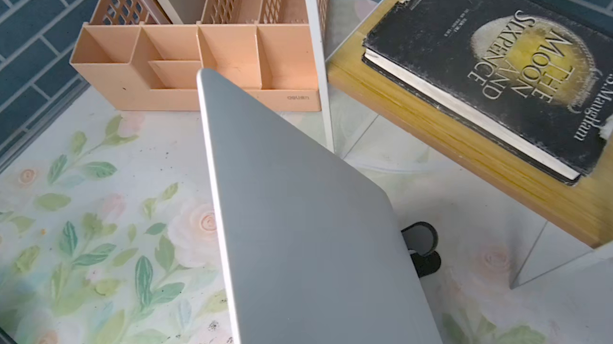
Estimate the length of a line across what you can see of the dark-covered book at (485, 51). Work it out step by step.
Real size ~ 20.9 cm
Opposite edges: (396, 4), (610, 117)
Size in the image = sqrt((610 - 396)**2 + (117 - 4)**2) = 242 px
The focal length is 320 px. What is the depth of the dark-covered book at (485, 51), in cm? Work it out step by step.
Depth = focal length * real size / size in the image = 320 * 20.9 / 242 = 27.6 cm
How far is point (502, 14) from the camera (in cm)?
30.7
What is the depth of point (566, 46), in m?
0.292
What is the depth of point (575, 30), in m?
0.298
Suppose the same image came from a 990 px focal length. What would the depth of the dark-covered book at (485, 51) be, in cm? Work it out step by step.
Depth = focal length * real size / size in the image = 990 * 20.9 / 242 = 85.5 cm
